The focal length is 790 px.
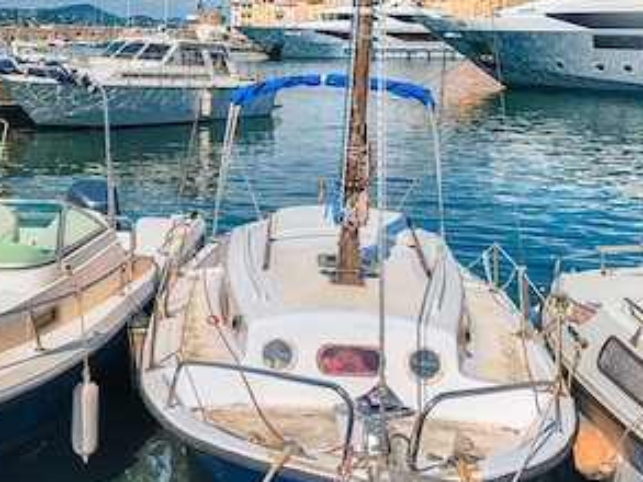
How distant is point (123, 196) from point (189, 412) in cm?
1731

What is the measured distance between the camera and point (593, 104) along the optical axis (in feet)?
159

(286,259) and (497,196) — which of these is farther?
(497,196)

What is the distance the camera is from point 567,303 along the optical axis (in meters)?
9.11

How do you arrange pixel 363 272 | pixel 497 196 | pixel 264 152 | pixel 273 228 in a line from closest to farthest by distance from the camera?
pixel 363 272 → pixel 273 228 → pixel 497 196 → pixel 264 152

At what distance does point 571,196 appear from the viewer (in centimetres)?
2295

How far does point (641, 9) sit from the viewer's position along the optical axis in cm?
4856

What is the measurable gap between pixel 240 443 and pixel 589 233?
1483 centimetres

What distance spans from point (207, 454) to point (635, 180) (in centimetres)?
2228

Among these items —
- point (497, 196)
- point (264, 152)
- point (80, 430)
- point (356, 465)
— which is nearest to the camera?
point (356, 465)

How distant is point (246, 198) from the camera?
21.7 metres

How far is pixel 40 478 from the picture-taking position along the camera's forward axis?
24.5ft

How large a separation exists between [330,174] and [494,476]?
69.4ft

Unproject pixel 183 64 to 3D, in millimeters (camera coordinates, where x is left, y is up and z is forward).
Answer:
(6233, 7960, 34941)

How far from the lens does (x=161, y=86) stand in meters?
33.5

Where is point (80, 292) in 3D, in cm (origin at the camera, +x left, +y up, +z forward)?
(231, -50, 737)

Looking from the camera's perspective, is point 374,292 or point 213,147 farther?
point 213,147

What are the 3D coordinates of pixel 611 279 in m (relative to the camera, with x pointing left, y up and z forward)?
(-3.45, -0.45, 10.34)

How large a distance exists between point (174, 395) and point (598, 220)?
15.9 metres

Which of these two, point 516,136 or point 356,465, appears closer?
point 356,465

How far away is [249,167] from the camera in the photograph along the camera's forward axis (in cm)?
2755

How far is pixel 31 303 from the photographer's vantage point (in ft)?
22.8

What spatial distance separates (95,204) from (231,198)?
1071 centimetres
